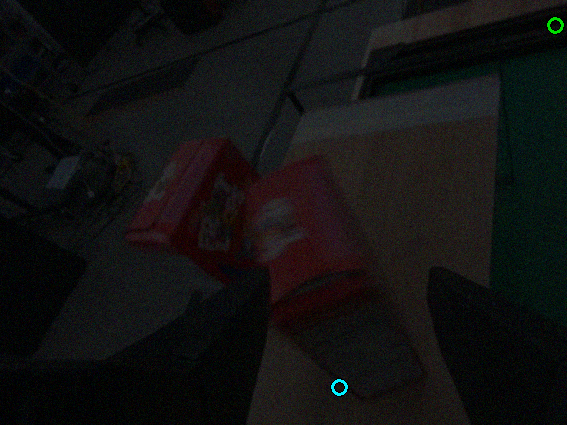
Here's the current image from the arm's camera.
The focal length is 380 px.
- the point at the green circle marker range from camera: 19.5 inches
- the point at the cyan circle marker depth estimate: 9.0 inches
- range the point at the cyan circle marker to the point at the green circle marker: 22.3 inches
